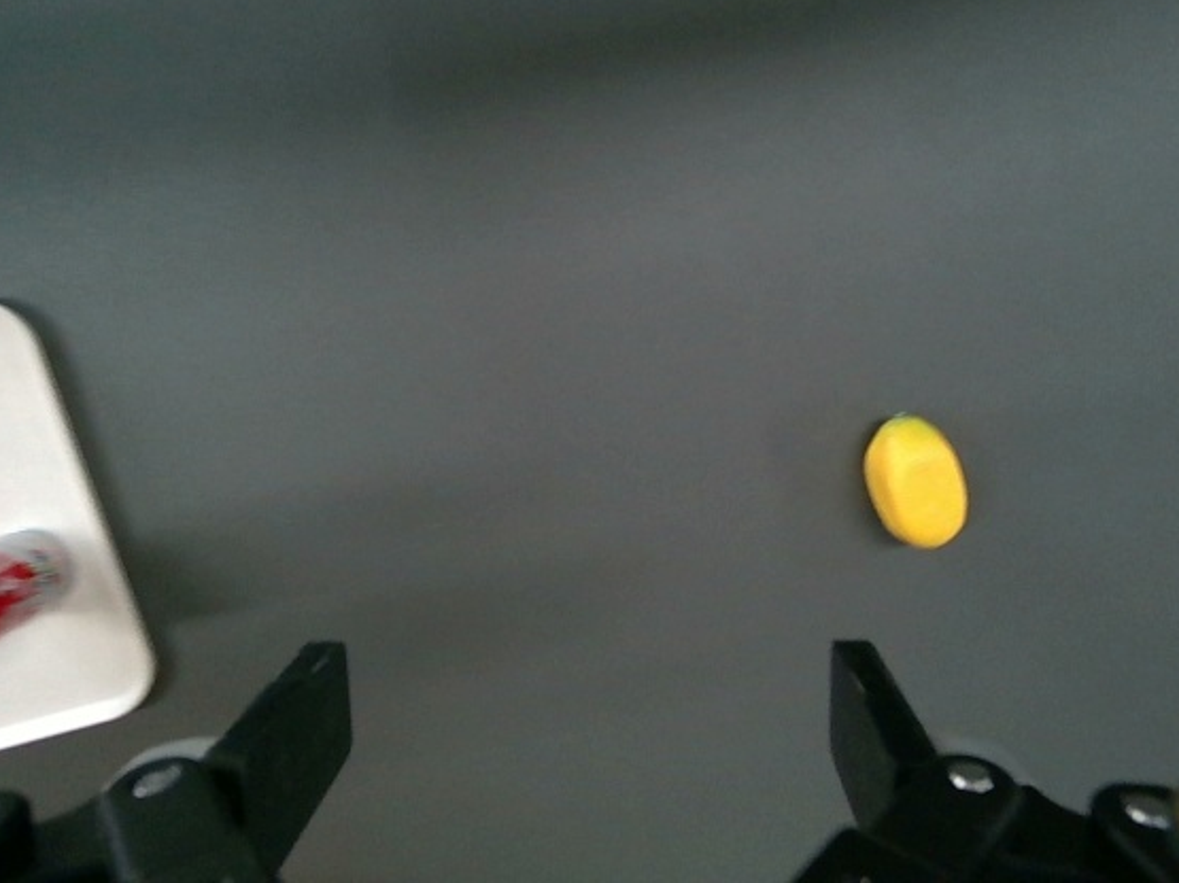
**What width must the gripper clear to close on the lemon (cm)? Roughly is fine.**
6

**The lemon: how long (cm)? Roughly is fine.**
8

